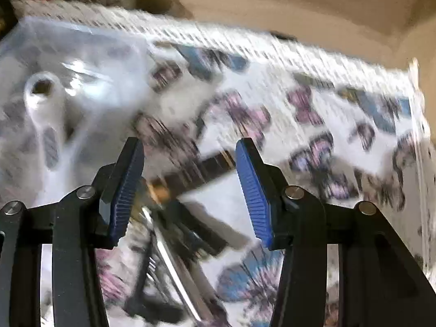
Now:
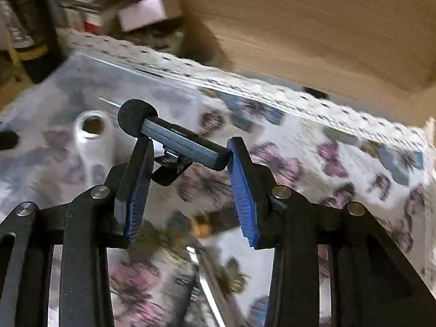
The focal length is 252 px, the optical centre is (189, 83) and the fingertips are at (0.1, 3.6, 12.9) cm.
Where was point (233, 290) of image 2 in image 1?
[198, 257]
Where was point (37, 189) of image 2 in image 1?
out of view
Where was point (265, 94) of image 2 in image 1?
[226, 43]
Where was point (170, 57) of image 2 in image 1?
[124, 14]
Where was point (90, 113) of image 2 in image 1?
[38, 76]
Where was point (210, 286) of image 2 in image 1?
[171, 256]
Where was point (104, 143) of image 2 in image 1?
[53, 106]
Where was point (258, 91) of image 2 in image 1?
[219, 40]
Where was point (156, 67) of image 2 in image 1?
[110, 26]
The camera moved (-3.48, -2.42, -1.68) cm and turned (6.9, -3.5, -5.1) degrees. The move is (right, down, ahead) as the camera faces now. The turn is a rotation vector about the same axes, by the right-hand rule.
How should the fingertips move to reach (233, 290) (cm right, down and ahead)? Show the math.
Same point in image 1: (198, 257)
Lens distortion: too large to triangulate
Depth by eye ≈ 16.3 cm
Right of the camera ≈ 3.9 cm
Down from the camera ≈ 18.1 cm
From the fingertips = (right, down, depth) - fingertips = (3.9, 18.1, 16.3) - (0.1, 3.6, 12.9) = (3.8, 14.5, 3.4) cm
Is that point where the fingertips would close? no
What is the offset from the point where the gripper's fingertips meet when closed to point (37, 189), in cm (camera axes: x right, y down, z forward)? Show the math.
Same point in image 1: out of view, so can't triangulate
Depth by eye ≈ 22.2 cm
Right of the camera ≈ -16.8 cm
Down from the camera ≈ 11.6 cm
From the fingertips = (right, down, depth) - fingertips = (-16.8, 11.6, 22.2) - (0.1, 3.6, 12.9) = (-16.9, 8.0, 9.3) cm
Is that point where the fingertips would close? no
